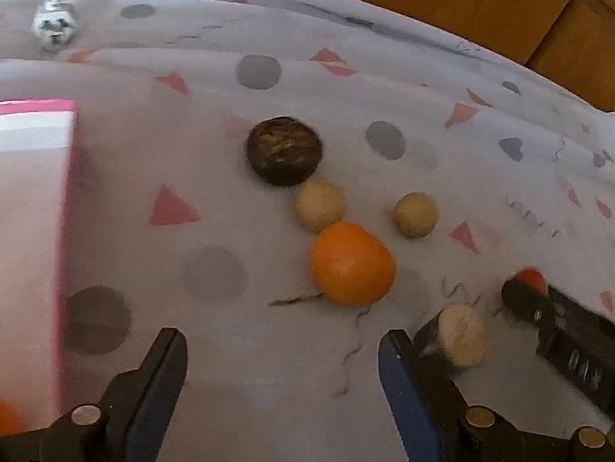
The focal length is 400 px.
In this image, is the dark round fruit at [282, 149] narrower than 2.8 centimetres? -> no
